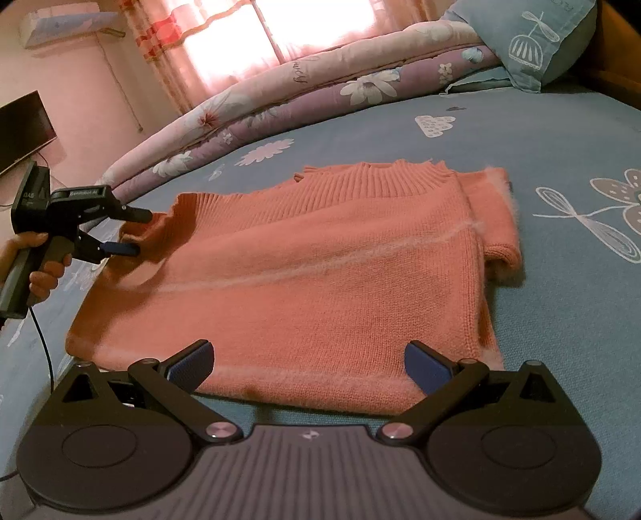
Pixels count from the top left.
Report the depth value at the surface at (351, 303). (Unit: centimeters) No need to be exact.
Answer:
19 cm.
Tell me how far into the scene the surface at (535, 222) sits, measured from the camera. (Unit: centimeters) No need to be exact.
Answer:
18 cm.
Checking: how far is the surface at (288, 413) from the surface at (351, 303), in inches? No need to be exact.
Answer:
3 in.
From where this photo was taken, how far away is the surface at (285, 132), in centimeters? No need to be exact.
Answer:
80 cm.
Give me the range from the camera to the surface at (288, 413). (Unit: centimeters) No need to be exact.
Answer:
15 cm.
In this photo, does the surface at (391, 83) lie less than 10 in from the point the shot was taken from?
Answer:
No.
